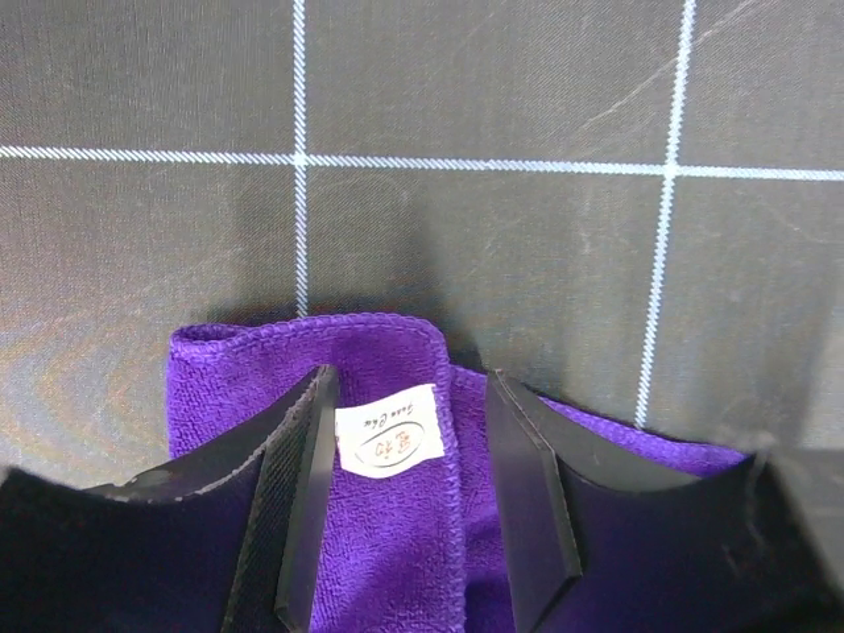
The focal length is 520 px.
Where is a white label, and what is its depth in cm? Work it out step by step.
Pixel: (391, 434)
Edges: (379, 401), (400, 472)
Size in pixels = sqrt((400 - 379)**2 + (472 - 401)**2) = 74 px
Actual size ~ 2.3 cm
Distance from the camera = focal length * actual size / size in pixels = 520 * 2.3 / 74 = 16.2 cm
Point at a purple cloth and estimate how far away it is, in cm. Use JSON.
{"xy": [412, 561], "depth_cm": 15.8}
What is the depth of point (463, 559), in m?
0.158
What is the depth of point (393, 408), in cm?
15.4
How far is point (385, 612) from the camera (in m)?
0.157
